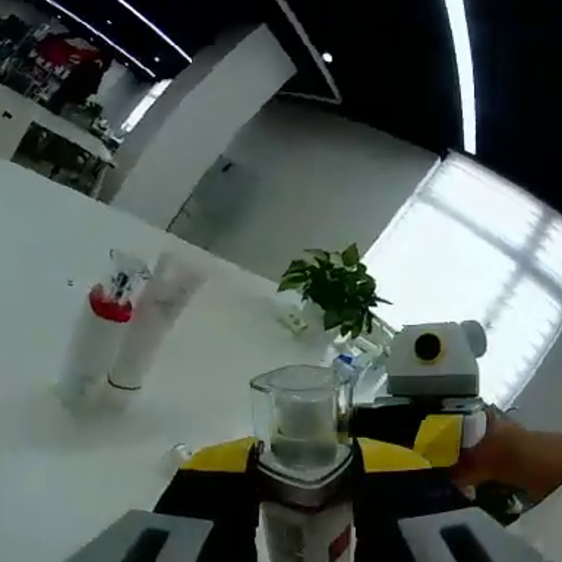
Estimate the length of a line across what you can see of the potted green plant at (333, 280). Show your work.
Actual span ≈ 33.7 cm
Opposite edges: (303, 256), (373, 313)
Span in the image = √((373 - 303)² + (313 - 256)²) = 90 px
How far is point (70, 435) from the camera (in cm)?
20.9
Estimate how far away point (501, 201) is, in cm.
214.7
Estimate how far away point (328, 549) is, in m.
0.094
